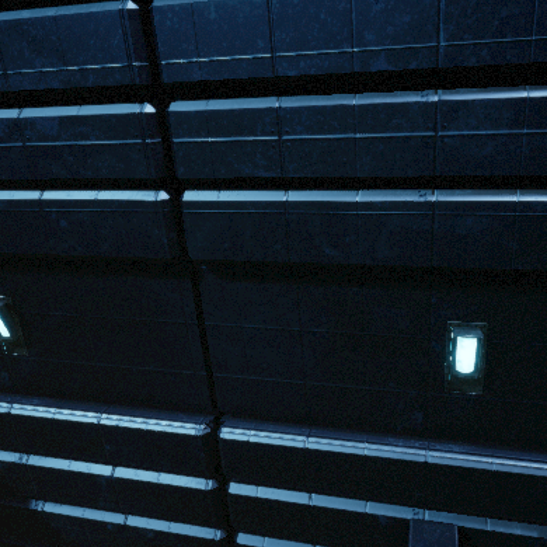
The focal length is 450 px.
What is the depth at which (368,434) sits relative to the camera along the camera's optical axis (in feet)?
18.8

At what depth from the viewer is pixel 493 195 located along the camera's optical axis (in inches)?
155

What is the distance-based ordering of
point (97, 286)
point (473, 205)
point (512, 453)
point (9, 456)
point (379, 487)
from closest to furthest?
point (473, 205)
point (512, 453)
point (379, 487)
point (97, 286)
point (9, 456)

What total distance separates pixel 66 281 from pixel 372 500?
490 cm

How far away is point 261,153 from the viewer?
4.50 m

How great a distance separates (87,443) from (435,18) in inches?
276

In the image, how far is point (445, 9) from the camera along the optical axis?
11.4 feet

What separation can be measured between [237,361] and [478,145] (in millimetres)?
3834

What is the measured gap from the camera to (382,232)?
440 centimetres

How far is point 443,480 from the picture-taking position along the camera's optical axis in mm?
5318

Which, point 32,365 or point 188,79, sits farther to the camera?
point 32,365

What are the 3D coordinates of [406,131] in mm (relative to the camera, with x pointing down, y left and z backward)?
(-1322, -1237, -3959)

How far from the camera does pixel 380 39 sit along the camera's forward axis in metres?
3.74

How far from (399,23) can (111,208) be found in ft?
11.9

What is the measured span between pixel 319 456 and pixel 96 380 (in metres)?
3.31

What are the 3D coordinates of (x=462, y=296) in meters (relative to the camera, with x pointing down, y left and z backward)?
(0.25, -2.03, -4.59)

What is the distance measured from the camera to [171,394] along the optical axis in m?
6.46

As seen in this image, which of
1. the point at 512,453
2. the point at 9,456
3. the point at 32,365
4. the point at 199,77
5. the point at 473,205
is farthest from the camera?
the point at 9,456

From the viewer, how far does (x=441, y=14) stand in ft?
11.5

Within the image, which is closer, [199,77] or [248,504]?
[199,77]

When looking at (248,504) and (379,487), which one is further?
(248,504)

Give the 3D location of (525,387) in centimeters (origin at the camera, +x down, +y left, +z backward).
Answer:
(128, -282, -475)

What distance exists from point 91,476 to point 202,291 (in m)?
3.70
